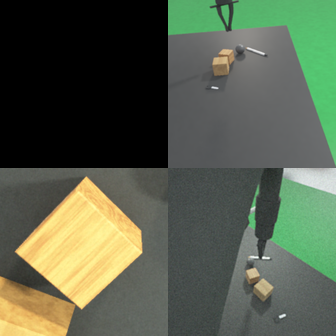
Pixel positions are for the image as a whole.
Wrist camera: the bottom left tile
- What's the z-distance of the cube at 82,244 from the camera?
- 8.4 in
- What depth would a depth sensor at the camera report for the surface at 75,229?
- 8.4 in
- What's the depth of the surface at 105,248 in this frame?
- 8.4 in
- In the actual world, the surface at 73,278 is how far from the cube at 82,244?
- 0.8 in
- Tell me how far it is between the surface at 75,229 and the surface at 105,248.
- 0.7 in
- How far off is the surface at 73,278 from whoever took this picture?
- 8.7 in
